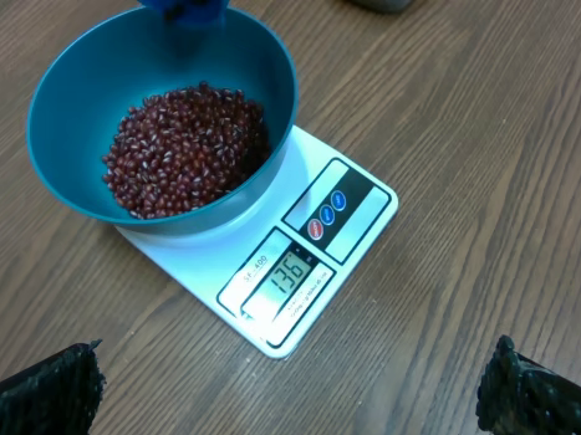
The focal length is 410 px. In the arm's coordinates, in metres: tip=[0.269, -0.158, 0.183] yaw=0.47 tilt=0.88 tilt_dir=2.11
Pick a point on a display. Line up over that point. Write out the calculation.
Display: at (290, 270)
Going straight down, the gripper lands at: (316, 392)
Error right in the picture: about -0.017 m
Error up in the picture: about 0.078 m
Picture right, in the arm's axes = (cos(yaw), sin(yaw)) = (cos(0.47), sin(0.47)) = (0.892, 0.453)
Picture up, in the arm's axes = (-sin(yaw), cos(yaw)) = (-0.453, 0.892)
Move = error right * picture right + error up * picture up = -0.017 * (0.892, 0.453) + 0.078 * (-0.453, 0.892) = (-0.050, 0.062) m
New position = tip + move = (0.269, -0.158) + (-0.050, 0.062) = (0.219, -0.096) m
Length of the move = sqrt((-0.050)^2 + 0.062^2) = 0.080 m
Lined up before moving (within 0.02 m)? 0.080 >= 0.02, so no
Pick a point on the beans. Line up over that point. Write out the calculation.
Beans: at (187, 148)
Going straight down, the gripper lands at: (316, 392)
Error right in the picture: about -0.085 m
Error up in the picture: about 0.152 m
Picture right, in the arm's axes = (cos(yaw), sin(yaw)) = (cos(0.47), sin(0.47)) = (0.892, 0.453)
Picture up, in the arm's axes = (-sin(yaw), cos(yaw)) = (-0.453, 0.892)
Move = error right * picture right + error up * picture up = -0.085 * (0.892, 0.453) + 0.152 * (-0.453, 0.892) = (-0.145, 0.097) m
New position = tip + move = (0.269, -0.158) + (-0.145, 0.097) = (0.124, -0.061) m
Length of the move = sqrt((-0.145)^2 + 0.097^2) = 0.174 m
Lined up before moving (within 0.02 m)? 0.174 >= 0.02, so no
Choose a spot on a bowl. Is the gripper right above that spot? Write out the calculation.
Bowl: at (66, 101)
Going straight down, the gripper lands at: (316, 392)
Error right in the picture: about -0.163 m
Error up in the picture: about 0.175 m
Picture right, in the arm's axes = (cos(yaw), sin(yaw)) = (cos(0.47), sin(0.47)) = (0.892, 0.453)
Picture up, in the arm's axes = (-sin(yaw), cos(yaw)) = (-0.453, 0.892)
Move = error right * picture right + error up * picture up = -0.163 * (0.892, 0.453) + 0.175 * (-0.453, 0.892) = (-0.225, 0.082) m
New position = tip + move = (0.269, -0.158) + (-0.225, 0.082) = (0.044, -0.076) m
Length of the move = sqrt((-0.225)^2 + 0.082^2) = 0.239 m
Lined up (within 0.02 m)? 0.239 >= 0.02, so no
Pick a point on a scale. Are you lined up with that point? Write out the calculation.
Scale: at (209, 269)
Going straight down, the gripper lands at: (316, 392)
Error right in the picture: about -0.073 m
Error up in the picture: about 0.079 m
Picture right, in the arm's axes = (cos(yaw), sin(yaw)) = (cos(0.47), sin(0.47)) = (0.892, 0.453)
Picture up, in the arm's axes = (-sin(yaw), cos(yaw)) = (-0.453, 0.892)
Move = error right * picture right + error up * picture up = -0.073 * (0.892, 0.453) + 0.079 * (-0.453, 0.892) = (-0.101, 0.037) m
New position = tip + move = (0.269, -0.158) + (-0.101, 0.037) = (0.168, -0.121) m
Length of the move = sqrt((-0.101)^2 + 0.037^2) = 0.108 m
Lined up (within 0.02 m)? 0.108 >= 0.02, so no
